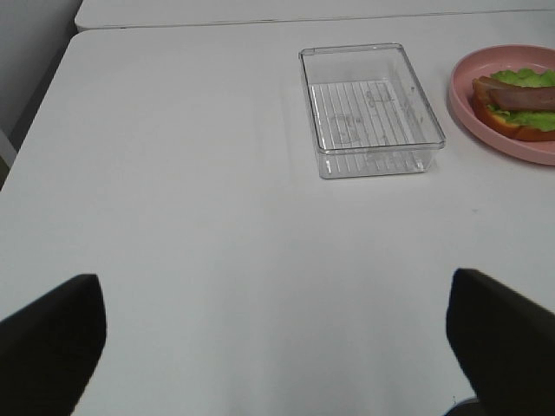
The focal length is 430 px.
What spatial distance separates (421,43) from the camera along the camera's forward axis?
0.65m

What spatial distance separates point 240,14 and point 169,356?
55.5 centimetres

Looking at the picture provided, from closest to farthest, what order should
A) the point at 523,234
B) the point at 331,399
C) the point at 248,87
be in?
the point at 331,399, the point at 523,234, the point at 248,87

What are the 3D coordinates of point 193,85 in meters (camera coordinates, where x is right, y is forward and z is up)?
(-0.112, 0.585, 0.141)

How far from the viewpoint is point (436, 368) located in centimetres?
33.7

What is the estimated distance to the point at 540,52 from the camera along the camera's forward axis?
575 millimetres

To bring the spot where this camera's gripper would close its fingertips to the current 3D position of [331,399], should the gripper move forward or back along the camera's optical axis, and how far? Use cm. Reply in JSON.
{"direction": "forward", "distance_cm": 20.2}

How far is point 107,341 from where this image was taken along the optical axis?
13.98 inches

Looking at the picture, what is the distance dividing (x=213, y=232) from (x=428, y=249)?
20.9 centimetres

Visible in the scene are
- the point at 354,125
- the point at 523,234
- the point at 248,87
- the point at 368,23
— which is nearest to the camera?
the point at 523,234

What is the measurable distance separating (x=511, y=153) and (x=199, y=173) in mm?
347

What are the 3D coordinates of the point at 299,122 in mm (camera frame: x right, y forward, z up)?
(30, 533, 83)

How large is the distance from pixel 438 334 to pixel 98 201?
352mm

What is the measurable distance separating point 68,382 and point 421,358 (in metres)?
0.30

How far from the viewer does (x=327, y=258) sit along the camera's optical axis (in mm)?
405

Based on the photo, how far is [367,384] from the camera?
330 millimetres

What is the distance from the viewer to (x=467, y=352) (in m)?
0.11

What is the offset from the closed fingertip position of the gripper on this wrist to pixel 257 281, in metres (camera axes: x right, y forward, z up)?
(-0.017, 0.269, -0.052)

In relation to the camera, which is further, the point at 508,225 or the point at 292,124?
the point at 292,124

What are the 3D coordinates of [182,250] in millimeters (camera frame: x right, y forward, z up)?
(-90, 413, -59)

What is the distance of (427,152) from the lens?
1.486 feet

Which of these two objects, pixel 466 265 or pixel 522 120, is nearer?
pixel 466 265

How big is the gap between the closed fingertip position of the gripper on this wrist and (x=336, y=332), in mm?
257

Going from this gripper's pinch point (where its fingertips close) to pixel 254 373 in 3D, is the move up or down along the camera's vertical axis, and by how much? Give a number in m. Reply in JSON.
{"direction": "down", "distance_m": 0.113}

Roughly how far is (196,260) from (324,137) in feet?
0.71

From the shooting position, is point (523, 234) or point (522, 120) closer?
point (523, 234)

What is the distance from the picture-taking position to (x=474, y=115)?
52.8 cm
